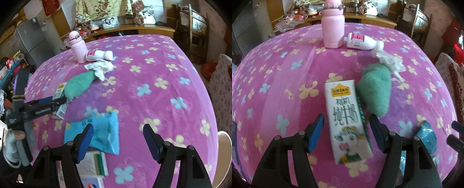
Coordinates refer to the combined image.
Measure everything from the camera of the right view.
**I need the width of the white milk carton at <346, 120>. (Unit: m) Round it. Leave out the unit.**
0.05

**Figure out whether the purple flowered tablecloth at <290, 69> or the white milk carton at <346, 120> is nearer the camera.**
white milk carton

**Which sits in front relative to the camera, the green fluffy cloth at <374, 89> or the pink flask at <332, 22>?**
green fluffy cloth

